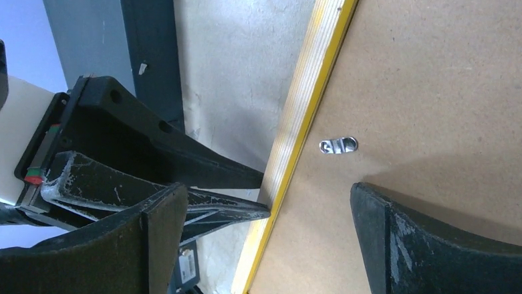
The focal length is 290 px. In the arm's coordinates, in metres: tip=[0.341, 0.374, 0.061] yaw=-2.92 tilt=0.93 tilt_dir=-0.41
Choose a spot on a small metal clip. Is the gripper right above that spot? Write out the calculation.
Small metal clip: pixel (340, 145)
Spot straight below the gripper: (318, 166)
Offset right in the picture ≈ 0.014 m
Offset up in the picture ≈ 0.017 m
Picture right, in the arm's axes = (cos(yaw), sin(yaw)) = (cos(-2.92), sin(-2.92)) = (-0.976, -0.220)
Picture up, in the arm's axes = (-sin(yaw), cos(yaw)) = (0.220, -0.976)
Move = offset right × picture right + offset up × picture up = 0.014 × (-0.976, -0.220) + 0.017 × (0.220, -0.976) = (-0.010, -0.020) m
Target = tip + move = (0.341, 0.374) + (-0.010, -0.020) = (0.331, 0.354) m
Distance to move = √((-0.010)² + (-0.020)²) = 0.022 m
Lined up (within 0.02 m)? 0.022 ≥ 0.02, so no
